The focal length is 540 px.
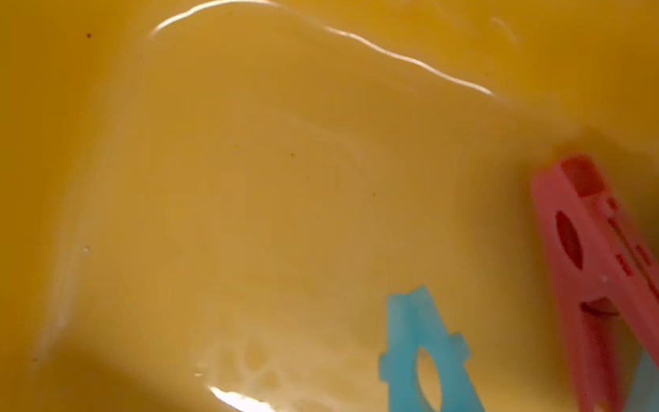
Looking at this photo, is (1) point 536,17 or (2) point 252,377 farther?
(2) point 252,377

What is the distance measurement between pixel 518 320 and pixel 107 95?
113mm

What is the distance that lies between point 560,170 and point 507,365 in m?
0.05

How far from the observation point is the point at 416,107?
0.12 metres

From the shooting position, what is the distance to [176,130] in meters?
0.14

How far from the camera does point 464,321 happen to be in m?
0.12

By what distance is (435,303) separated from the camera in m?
0.13

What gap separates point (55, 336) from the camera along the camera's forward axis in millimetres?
155

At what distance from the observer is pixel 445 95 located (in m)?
0.12

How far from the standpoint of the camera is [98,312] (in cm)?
15.3

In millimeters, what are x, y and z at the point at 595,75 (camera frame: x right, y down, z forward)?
(57, -26, 108)

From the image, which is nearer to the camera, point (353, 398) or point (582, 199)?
point (582, 199)

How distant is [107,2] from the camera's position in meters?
0.13

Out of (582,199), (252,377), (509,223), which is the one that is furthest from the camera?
(252,377)

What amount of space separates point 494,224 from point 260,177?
0.06 meters

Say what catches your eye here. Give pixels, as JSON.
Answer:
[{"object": "teal clothespin", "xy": [432, 396]}]

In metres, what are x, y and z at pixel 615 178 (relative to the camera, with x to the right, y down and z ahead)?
(0.064, -0.006, 0.111)

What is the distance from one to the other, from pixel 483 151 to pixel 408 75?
0.02 m
